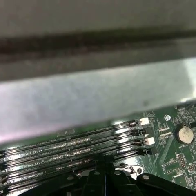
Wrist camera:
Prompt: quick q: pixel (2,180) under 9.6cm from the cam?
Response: no

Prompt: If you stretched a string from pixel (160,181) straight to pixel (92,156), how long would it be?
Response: 7.6cm

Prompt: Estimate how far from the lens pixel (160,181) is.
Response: 10.5cm

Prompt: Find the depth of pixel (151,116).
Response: 19.3cm

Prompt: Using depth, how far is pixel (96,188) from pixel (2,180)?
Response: 9.6cm

